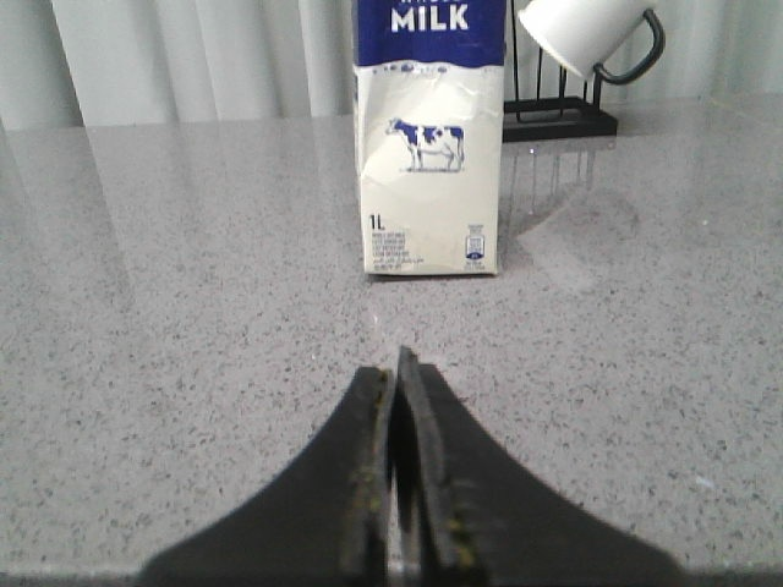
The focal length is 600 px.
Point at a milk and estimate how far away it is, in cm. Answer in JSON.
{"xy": [428, 64], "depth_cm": 28.4}
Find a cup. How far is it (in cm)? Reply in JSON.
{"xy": [580, 31], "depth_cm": 51.5}
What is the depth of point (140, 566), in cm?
17.9
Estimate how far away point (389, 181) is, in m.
0.31
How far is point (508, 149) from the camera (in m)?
0.56
